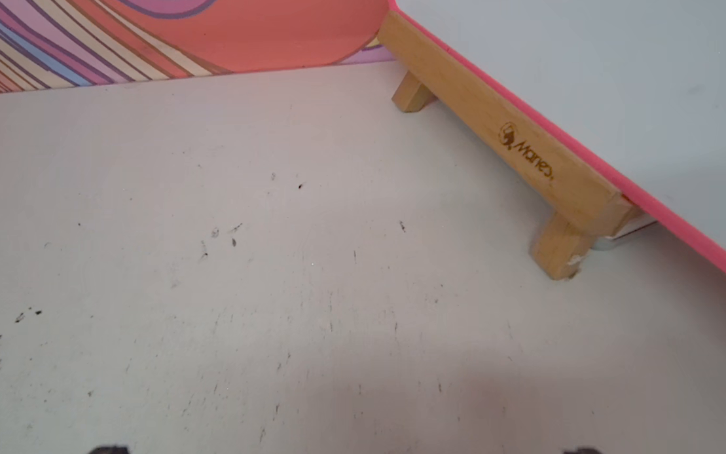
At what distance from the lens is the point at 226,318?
0.216 meters

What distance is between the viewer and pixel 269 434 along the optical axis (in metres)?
0.178

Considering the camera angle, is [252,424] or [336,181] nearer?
[252,424]

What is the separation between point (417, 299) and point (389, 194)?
7.5cm

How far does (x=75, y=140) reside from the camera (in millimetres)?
328

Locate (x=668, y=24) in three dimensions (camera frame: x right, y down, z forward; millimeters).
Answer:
(120, -74, 174)

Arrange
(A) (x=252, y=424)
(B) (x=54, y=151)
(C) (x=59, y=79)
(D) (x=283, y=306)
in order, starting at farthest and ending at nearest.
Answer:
(C) (x=59, y=79), (B) (x=54, y=151), (D) (x=283, y=306), (A) (x=252, y=424)

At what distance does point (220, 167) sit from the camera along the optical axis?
29.8cm

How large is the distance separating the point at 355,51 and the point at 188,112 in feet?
0.542

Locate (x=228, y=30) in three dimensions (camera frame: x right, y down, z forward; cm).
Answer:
(-12.2, -16.6, 39.6)

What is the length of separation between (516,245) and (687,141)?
0.091 metres

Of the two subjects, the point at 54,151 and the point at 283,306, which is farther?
the point at 54,151

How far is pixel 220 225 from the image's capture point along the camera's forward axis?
0.857ft

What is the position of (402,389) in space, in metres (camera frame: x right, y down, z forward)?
(0.017, 0.065, 0.189)

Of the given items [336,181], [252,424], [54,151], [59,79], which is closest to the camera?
[252,424]

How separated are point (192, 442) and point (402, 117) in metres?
0.238

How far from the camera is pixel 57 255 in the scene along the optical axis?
0.250m

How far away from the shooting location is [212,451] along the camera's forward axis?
17.5cm

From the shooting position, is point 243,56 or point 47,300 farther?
point 243,56

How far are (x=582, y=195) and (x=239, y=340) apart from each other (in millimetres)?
165

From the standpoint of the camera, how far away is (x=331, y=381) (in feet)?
0.632

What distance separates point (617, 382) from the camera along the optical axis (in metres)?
0.188

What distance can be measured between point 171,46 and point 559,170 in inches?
13.95
